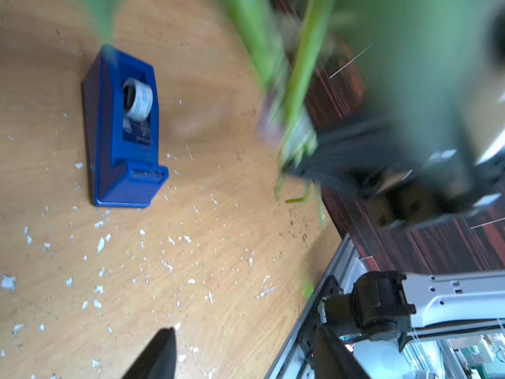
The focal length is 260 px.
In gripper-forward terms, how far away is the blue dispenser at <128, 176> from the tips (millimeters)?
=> 160
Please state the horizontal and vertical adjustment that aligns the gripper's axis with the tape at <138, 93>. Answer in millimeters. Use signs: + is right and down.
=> (-99, -50)
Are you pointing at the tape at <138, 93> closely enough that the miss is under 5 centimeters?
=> No.
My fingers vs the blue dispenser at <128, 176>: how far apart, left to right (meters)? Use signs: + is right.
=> -0.101
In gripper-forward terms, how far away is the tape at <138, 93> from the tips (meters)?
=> 0.215
